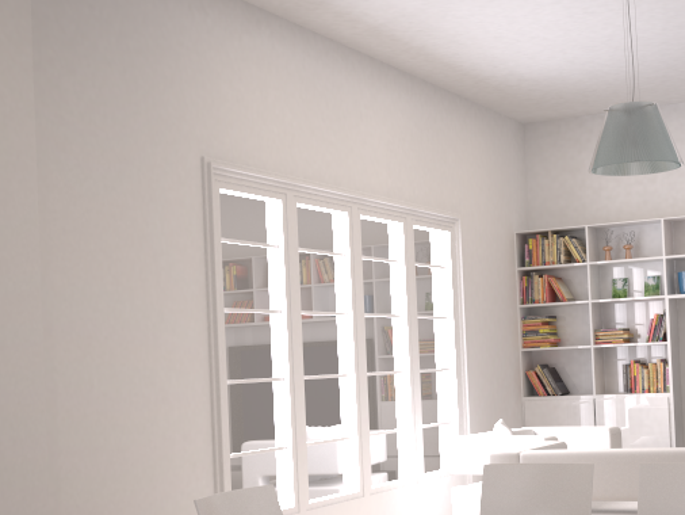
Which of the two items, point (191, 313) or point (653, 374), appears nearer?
point (191, 313)

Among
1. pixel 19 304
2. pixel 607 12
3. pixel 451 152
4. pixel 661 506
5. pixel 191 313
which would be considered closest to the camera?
pixel 661 506

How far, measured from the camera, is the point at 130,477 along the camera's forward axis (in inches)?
233

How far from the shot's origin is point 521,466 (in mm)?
4828

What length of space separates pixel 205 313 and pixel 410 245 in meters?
2.58

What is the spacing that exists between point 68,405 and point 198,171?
160cm

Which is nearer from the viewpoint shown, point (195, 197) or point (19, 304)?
point (19, 304)

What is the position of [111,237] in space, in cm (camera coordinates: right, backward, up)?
(-111, -596, 9)

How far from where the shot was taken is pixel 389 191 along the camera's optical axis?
336 inches

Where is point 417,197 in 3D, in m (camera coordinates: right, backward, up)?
(0.56, -8.93, 0.44)

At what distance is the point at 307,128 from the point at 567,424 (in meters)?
4.03

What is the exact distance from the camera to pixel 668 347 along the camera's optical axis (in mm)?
9815

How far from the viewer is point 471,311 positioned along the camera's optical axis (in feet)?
31.6

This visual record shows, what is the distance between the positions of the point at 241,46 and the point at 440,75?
7.80 feet

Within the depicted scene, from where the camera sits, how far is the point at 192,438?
20.9 feet

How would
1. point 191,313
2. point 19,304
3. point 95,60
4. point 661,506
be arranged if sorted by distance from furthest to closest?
point 191,313
point 95,60
point 19,304
point 661,506

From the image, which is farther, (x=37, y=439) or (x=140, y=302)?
(x=140, y=302)

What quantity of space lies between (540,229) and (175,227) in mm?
4818

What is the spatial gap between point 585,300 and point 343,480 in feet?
11.9

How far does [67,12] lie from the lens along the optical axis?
5.84 meters

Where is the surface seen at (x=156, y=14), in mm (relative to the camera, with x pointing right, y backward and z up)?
(-956, -6418, 1253)

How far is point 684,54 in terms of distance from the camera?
863cm

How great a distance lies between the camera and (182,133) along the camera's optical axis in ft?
21.4
